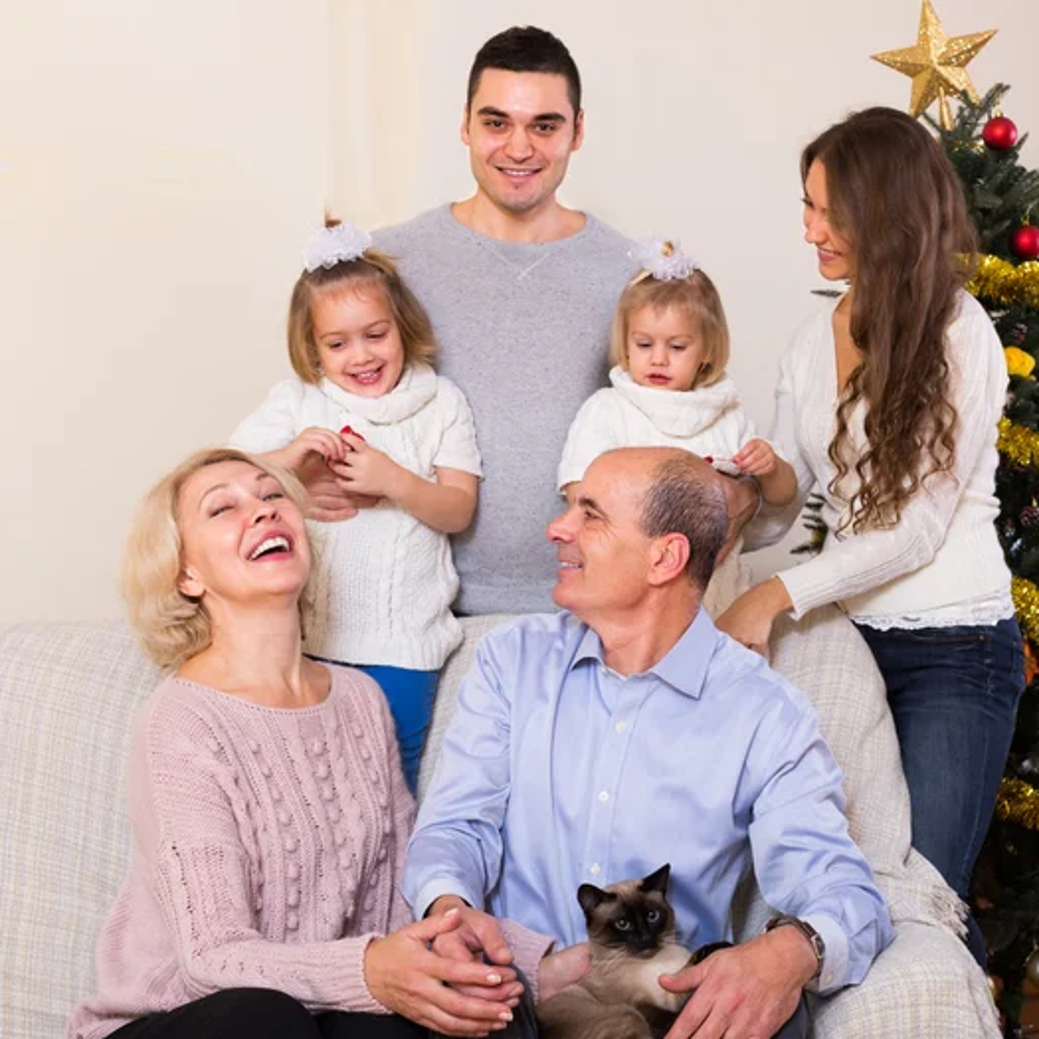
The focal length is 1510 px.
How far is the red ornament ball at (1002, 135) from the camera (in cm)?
337.9
